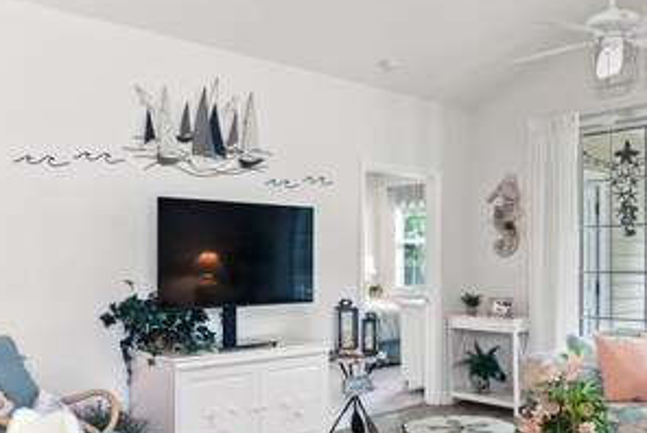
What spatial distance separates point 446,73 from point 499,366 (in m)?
2.66

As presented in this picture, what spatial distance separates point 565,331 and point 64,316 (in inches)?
153

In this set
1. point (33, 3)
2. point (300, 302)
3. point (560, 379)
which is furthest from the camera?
point (300, 302)

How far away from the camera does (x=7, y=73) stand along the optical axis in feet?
13.6

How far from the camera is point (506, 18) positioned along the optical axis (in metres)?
5.43

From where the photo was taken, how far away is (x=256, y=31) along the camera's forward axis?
4.91 m

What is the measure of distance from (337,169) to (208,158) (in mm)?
1170

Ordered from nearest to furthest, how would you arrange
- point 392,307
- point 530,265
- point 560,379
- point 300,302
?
1. point 560,379
2. point 300,302
3. point 530,265
4. point 392,307

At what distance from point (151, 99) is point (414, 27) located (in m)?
1.96

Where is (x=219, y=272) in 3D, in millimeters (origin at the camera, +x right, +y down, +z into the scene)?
(-664, 370, 4640)

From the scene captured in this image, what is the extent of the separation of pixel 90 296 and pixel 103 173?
755 mm

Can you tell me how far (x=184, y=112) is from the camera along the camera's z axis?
4.85 m

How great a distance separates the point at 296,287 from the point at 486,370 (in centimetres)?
219

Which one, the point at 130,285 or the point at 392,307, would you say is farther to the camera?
the point at 392,307

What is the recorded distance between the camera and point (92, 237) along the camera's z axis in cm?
441

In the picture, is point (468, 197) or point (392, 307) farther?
point (392, 307)

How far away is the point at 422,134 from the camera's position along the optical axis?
6.38 meters

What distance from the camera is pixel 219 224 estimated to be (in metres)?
4.67

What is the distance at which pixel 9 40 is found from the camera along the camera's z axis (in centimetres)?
416

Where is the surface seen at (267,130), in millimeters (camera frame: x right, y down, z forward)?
(-395, -619, 5262)

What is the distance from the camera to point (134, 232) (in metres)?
4.59

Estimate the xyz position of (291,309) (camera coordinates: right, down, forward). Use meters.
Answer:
(-0.23, 0.71, 5.37)

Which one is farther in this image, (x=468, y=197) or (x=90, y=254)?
(x=468, y=197)
